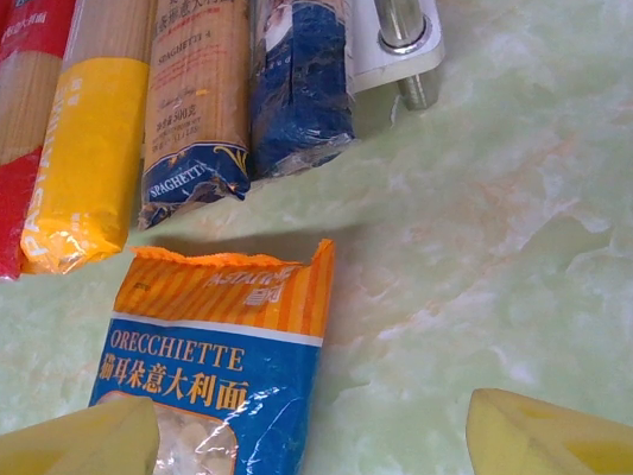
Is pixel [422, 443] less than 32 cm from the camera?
Yes

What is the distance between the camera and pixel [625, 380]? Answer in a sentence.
I'd say 24 cm.

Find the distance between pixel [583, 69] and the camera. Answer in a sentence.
That's 29 cm.

